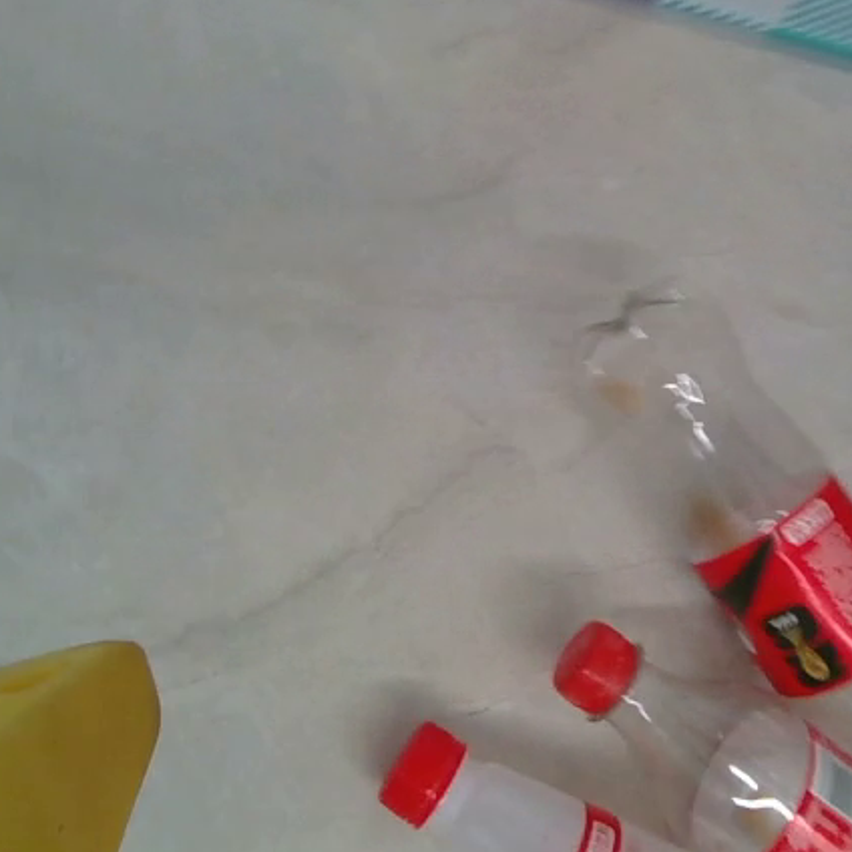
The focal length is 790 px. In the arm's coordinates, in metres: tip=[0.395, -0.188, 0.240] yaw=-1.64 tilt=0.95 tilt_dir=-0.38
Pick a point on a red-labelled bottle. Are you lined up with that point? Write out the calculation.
Red-labelled bottle: pixel (746, 782)
Spot straight below the gripper: (303, 724)
Gap right in the picture ≈ 0.144 m
Gap up in the picture ≈ -0.019 m
Picture right, in the arm's axes = (cos(yaw), sin(yaw)) = (cos(-1.64), sin(-1.64)) = (-0.069, -0.998)
Picture up, in the arm's axes = (-sin(yaw), cos(yaw)) = (0.998, -0.069)
Move = gap right × picture right + gap up × picture up = 0.144 × (-0.069, -0.998) + (-0.019) × (0.998, -0.069) = (-0.029, -0.142) m
New position = tip + move = (0.395, -0.188) + (-0.029, -0.142) = (0.366, -0.330) m
Length of the move = √((-0.029)² + (-0.142)²) = 0.145 m
Lined up (within 0.02 m)? 0.145 ≥ 0.02, so no
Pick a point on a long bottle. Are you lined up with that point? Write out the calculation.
Long bottle: pixel (840, 633)
Spot straight below the gripper: (303, 724)
Gap right in the picture ≈ 0.179 m
Gap up in the picture ≈ 0.029 m
Picture right, in the arm's axes = (cos(yaw), sin(yaw)) = (cos(-1.64), sin(-1.64)) = (-0.069, -0.998)
Picture up, in the arm's axes = (-sin(yaw), cos(yaw)) = (0.998, -0.069)
Move = gap right × picture right + gap up × picture up = 0.179 × (-0.069, -0.998) + 0.029 × (0.998, -0.069) = (0.017, -0.181) m
New position = tip + move = (0.395, -0.188) + (0.017, -0.181) = (0.412, -0.369) m
Length of the move = √(0.017² + (-0.181)²) = 0.182 m
Lined up (within 0.02 m)? 0.182 ≥ 0.02, so no
